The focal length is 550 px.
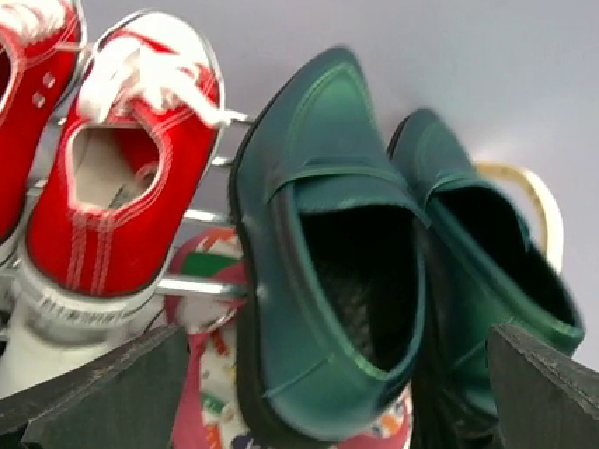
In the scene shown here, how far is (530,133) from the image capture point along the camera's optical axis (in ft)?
1.636

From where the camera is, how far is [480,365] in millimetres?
292

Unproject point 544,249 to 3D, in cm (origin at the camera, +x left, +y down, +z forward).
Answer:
(-19.3, 1.9, 41.4)

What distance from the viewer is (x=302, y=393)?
0.852 feet

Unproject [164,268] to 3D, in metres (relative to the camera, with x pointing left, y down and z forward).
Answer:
(0.068, 0.023, 0.288)

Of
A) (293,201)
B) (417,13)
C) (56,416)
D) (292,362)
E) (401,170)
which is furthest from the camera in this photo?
(417,13)

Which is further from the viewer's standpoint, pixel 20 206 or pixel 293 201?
pixel 293 201

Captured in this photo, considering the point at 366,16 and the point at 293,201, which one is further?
the point at 366,16

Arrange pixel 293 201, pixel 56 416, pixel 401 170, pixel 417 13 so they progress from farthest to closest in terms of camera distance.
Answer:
pixel 417 13 → pixel 401 170 → pixel 293 201 → pixel 56 416

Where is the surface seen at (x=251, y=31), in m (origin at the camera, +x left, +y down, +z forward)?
(0.038, -0.159, 0.477)

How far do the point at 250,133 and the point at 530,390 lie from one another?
1.026 feet

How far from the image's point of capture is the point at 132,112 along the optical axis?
0.968 ft

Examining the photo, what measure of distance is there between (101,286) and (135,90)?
0.105 meters

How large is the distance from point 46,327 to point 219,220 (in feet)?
0.415

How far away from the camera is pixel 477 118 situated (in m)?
0.497

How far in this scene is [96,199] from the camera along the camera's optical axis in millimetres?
302

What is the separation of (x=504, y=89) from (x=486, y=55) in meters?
0.035

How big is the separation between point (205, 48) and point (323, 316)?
0.241 meters

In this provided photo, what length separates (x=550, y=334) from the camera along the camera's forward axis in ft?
0.863

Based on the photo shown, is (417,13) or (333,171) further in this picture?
(417,13)

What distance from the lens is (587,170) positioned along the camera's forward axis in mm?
513

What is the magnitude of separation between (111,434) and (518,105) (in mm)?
468

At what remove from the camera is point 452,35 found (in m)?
0.456
